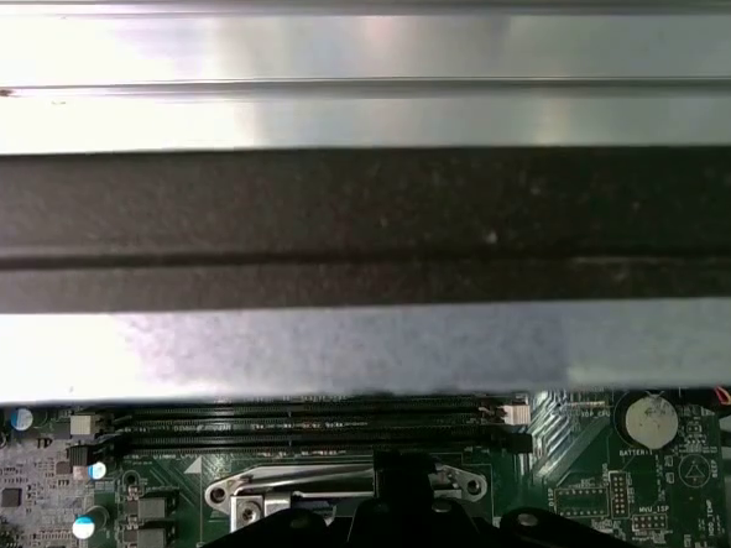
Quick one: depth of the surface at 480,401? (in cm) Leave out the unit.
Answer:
17.9
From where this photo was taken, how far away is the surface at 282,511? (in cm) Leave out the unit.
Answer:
10.6
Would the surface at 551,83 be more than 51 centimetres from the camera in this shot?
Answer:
no
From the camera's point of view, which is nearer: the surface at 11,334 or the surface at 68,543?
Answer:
surface at 11,334
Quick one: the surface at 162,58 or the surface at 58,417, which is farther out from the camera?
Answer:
surface at 162,58
